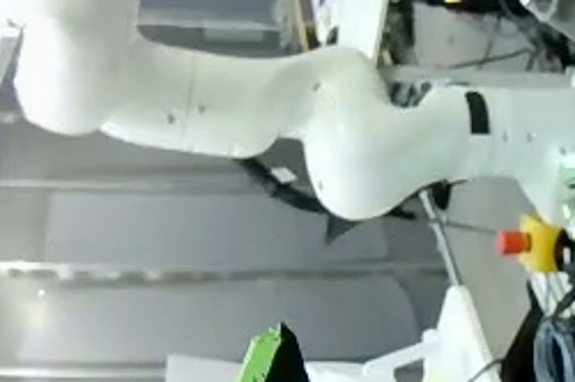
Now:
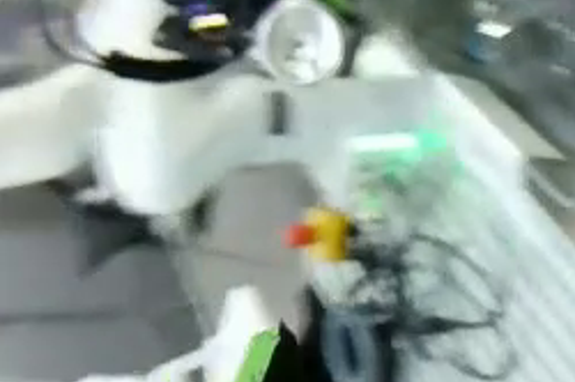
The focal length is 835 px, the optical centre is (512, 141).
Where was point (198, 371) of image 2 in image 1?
[414, 368]
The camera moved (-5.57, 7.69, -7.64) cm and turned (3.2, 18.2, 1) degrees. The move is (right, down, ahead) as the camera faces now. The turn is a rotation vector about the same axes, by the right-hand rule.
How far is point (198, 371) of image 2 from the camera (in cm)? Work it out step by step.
Match in image 1: (414, 368)
Lens distortion: too large to triangulate
Depth ~ 131.8 cm
